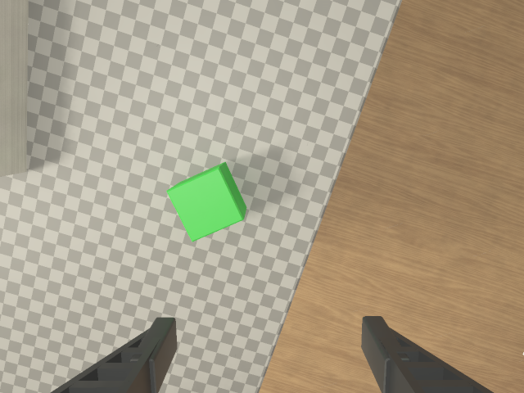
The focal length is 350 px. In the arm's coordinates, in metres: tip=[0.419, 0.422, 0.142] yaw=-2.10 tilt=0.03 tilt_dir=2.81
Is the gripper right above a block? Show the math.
Block: at (208, 201)
Spot straight below the gripper: (266, 248)
Error right in the picture ≈ -0.038 m
Error up in the picture ≈ 0.047 m
Picture right, in the arm's axes = (cos(yaw), sin(yaw)) = (cos(-2.10), sin(-2.10)) = (-0.505, -0.863)
Picture up, in the arm's axes = (-sin(yaw), cos(yaw)) = (0.863, -0.505)
Move = error right · picture right + error up · picture up = -0.038 · (-0.505, -0.863) + 0.047 · (0.863, -0.505) = (0.060, 0.009) m
Goal = tip + move = (0.419, 0.422) + (0.060, 0.009) = (0.479, 0.431) m
Length of the move = √(0.060² + 0.009²) = 0.061 m
Lined up (within 0.02 m)? 0.061 ≥ 0.02, so no
